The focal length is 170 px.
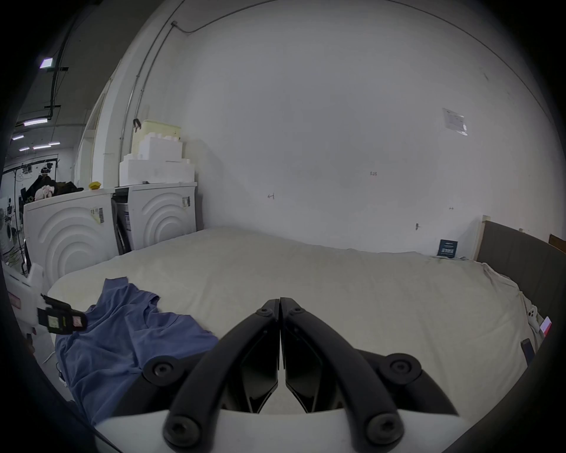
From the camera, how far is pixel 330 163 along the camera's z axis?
3.075 feet

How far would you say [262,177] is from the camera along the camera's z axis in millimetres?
1086

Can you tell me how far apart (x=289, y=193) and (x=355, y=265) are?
0.594 meters

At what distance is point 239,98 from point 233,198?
79.5 centimetres

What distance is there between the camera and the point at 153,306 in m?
0.322

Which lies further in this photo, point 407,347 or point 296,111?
point 296,111

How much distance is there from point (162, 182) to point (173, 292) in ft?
2.727

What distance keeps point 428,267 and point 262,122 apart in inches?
52.46

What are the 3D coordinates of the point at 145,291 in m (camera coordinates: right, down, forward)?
(-0.427, 0.199, 0.381)

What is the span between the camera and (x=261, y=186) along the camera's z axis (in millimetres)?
1099

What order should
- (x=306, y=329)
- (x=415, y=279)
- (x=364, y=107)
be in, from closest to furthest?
(x=306, y=329) < (x=415, y=279) < (x=364, y=107)

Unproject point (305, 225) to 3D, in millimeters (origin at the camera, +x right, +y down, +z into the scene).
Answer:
(143, -12, 1058)

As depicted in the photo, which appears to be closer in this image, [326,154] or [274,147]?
[326,154]

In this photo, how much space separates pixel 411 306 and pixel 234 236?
0.949m

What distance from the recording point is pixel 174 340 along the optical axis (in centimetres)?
24.1

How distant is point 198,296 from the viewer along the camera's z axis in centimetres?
41.5

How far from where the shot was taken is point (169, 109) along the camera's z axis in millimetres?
1236

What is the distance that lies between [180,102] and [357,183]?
1.806 m

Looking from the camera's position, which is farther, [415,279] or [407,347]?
[415,279]

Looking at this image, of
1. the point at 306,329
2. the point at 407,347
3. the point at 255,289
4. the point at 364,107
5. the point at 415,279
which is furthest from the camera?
the point at 364,107

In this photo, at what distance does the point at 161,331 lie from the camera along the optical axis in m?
0.246

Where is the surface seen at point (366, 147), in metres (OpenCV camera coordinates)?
(0.496, -0.474, 0.850)

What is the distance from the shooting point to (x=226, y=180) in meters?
1.175
